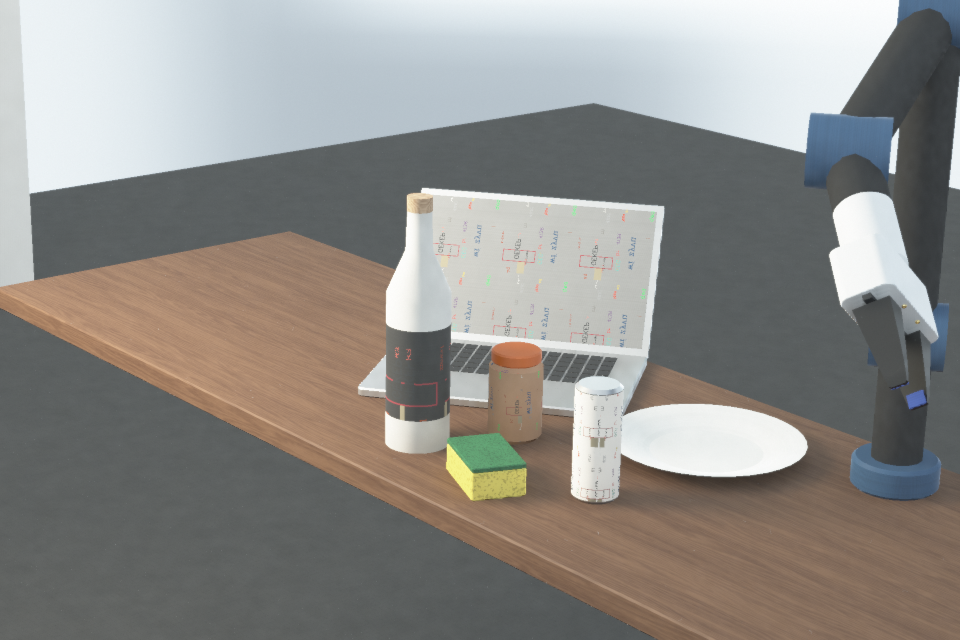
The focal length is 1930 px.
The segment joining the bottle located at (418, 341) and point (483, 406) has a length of 0.22m.
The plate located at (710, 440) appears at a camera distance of 2.31m.
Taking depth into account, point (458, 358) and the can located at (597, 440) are 0.48m apart.
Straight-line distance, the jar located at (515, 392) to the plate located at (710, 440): 0.24m.
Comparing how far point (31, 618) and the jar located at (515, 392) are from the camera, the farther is point (31, 618).
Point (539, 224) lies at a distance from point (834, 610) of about 0.89m.
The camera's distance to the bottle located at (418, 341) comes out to 2.22m.
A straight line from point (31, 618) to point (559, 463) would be 1.85m long.
